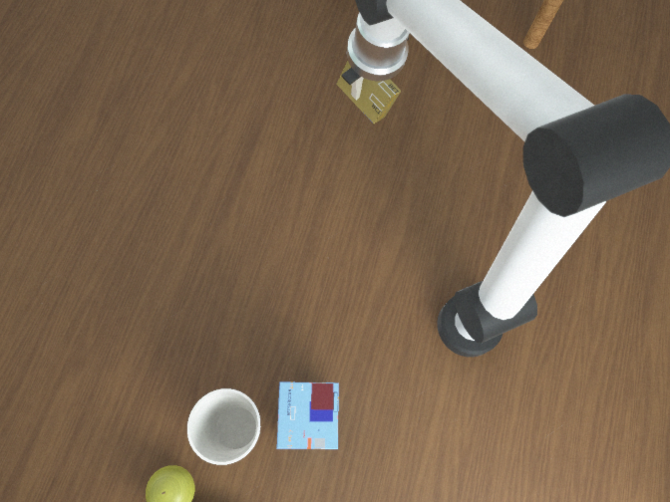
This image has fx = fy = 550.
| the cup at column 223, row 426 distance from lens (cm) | 78 |
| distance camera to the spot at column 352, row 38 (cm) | 75 |
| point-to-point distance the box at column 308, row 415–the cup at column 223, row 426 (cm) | 22 |
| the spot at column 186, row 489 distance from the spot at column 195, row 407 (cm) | 12 |
